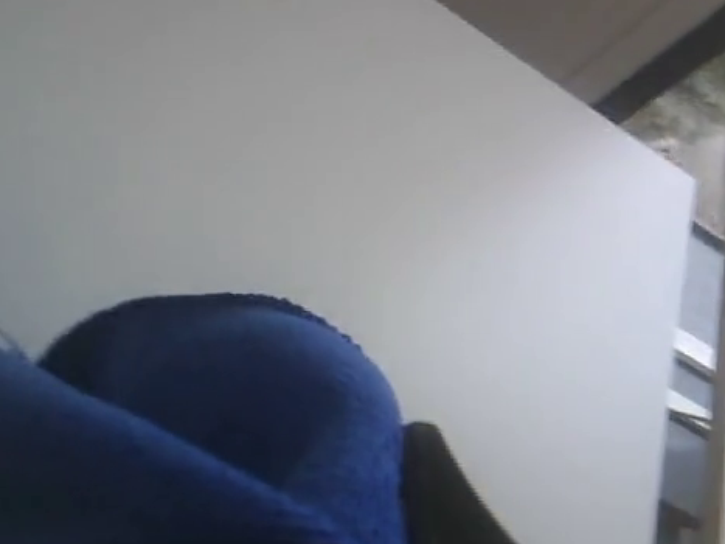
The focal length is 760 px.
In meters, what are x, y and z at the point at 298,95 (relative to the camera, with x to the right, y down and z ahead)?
(-0.046, -0.129, 0.564)

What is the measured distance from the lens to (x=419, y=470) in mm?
99

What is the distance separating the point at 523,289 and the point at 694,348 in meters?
0.218

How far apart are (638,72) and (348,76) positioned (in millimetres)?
669

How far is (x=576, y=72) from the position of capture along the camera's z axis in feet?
3.639

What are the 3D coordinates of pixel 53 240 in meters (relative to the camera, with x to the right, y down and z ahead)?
(-0.179, -0.018, 0.453)

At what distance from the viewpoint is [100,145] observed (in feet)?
1.593

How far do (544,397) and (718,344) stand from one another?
0.241 metres

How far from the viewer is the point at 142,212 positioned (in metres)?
0.481

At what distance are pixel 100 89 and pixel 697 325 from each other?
54.9 cm

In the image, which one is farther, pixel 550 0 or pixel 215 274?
pixel 550 0

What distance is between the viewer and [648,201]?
68.6cm

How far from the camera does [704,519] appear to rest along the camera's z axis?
0.612m

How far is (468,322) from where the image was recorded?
0.554 metres

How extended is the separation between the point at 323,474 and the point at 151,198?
0.418 metres

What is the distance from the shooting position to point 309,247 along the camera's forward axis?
0.522 meters

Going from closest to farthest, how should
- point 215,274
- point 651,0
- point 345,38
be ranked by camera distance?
point 215,274 → point 345,38 → point 651,0

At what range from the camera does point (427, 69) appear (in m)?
0.630

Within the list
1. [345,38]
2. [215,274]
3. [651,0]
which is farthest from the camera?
[651,0]

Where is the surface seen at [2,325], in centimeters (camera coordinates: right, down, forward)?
(-19.5, 2.9, 42.5)

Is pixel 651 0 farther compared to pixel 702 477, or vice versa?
pixel 651 0

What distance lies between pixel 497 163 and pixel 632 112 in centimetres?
63.6
